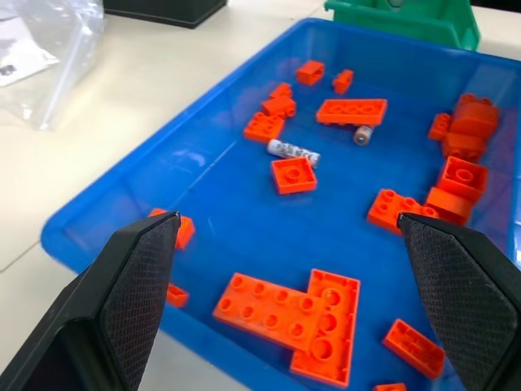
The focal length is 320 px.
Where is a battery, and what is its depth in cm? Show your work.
Location: (282, 150)
Edge pixels: (267, 144), (317, 160)
Size in the image = sqrt((317 - 267)^2 + (160 - 144)^2) = 52 px
Actual size: about 4.6 cm
Depth = focal length * actual size / size in the image = 320 * 4.6 / 52 = 28.3 cm
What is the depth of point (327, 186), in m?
0.26
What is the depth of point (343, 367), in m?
0.16
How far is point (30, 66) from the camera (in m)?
0.36
